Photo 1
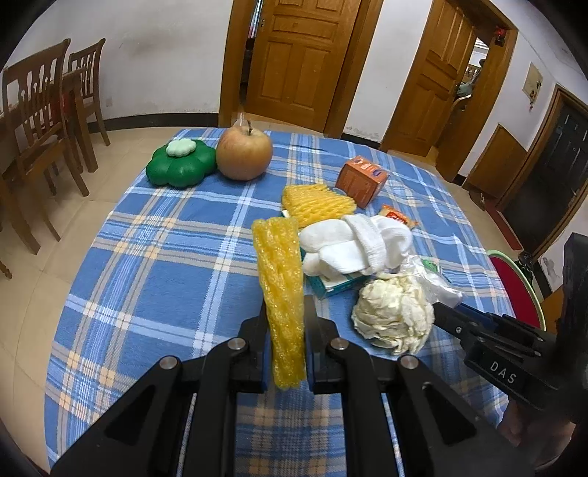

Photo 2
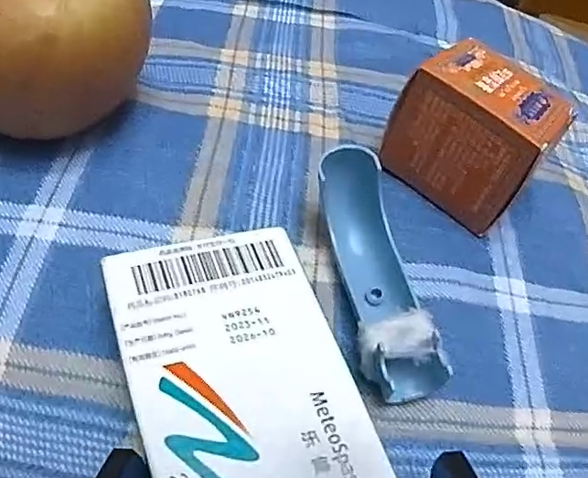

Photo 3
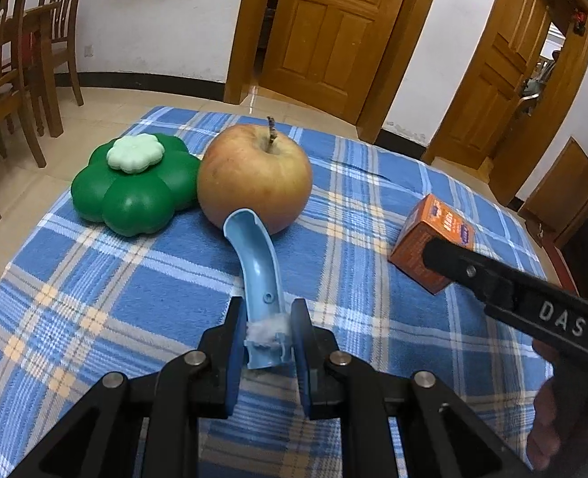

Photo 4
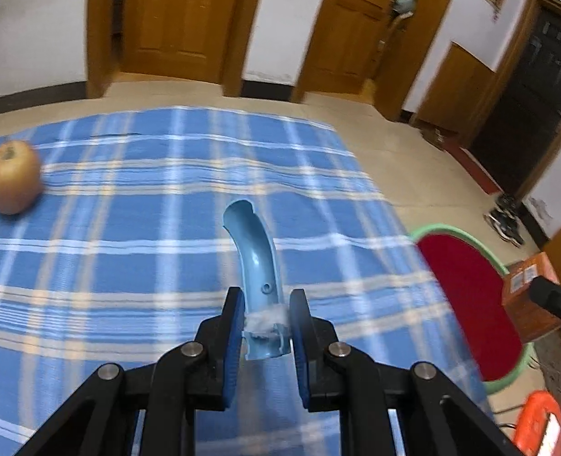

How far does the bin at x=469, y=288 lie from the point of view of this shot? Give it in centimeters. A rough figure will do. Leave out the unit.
38
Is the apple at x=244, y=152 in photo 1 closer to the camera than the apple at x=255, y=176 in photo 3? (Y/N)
N
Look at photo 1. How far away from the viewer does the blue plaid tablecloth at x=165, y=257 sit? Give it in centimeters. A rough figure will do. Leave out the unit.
18
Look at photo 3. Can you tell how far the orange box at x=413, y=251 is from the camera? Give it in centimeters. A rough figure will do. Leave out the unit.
18
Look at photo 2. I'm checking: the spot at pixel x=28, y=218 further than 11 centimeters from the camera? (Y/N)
Y
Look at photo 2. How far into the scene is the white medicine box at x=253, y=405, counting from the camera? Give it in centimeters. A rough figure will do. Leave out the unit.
11
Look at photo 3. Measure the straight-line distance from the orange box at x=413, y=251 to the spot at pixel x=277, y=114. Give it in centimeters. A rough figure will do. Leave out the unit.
161
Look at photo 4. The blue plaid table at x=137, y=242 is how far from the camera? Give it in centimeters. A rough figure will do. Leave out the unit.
20
